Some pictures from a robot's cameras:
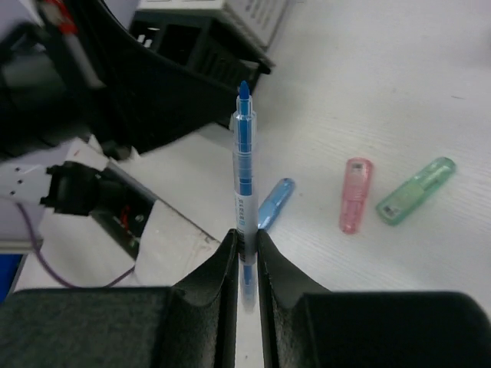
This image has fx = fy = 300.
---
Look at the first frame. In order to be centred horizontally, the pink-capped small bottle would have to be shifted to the left.
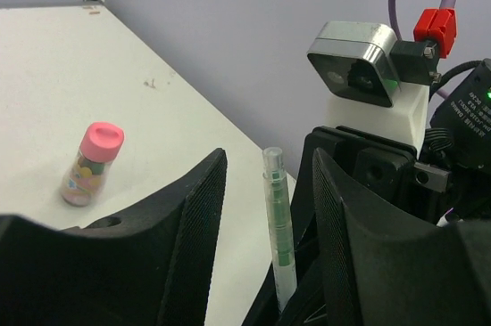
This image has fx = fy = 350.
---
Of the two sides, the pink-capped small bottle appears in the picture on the left.
